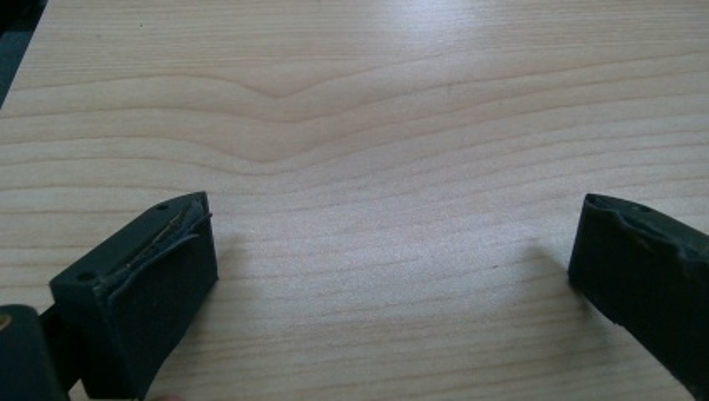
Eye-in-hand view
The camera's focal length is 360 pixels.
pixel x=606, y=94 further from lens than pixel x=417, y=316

Yes.

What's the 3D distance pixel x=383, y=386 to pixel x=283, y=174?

6.4 centimeters.

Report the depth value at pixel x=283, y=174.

10.9 centimeters.

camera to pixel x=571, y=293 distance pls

9.5 centimeters.

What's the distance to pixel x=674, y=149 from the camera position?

11.2 centimeters.

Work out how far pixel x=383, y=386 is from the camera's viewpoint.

8.6 centimeters.

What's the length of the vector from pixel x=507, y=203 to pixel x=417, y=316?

4.2 centimeters.

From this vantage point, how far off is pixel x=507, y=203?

10.5 centimeters.

